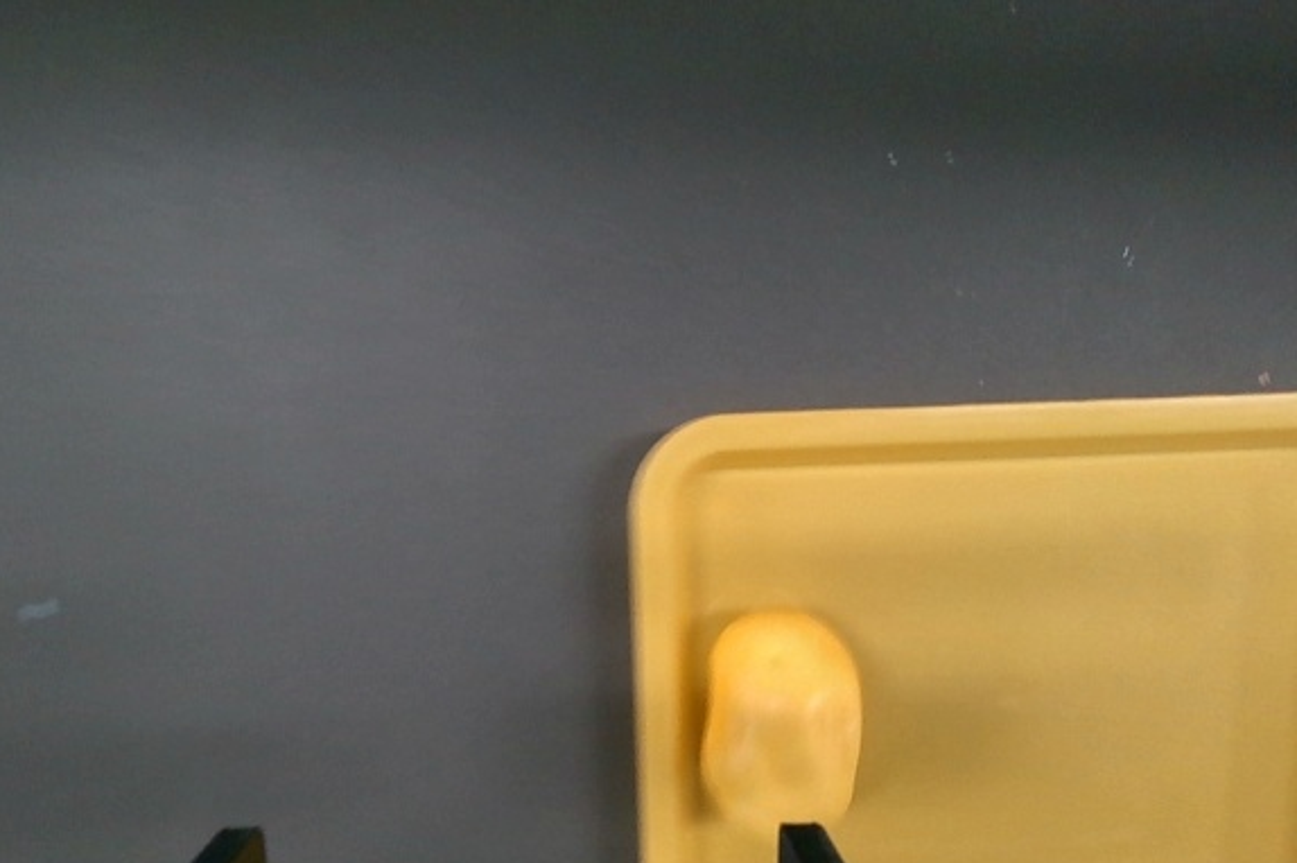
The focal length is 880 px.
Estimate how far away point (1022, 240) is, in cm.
35.5
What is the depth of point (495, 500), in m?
0.370
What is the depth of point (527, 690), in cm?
38.4
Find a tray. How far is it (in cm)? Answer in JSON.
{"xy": [1072, 656], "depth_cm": 38.0}
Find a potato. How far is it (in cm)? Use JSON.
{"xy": [780, 712], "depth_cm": 33.7}
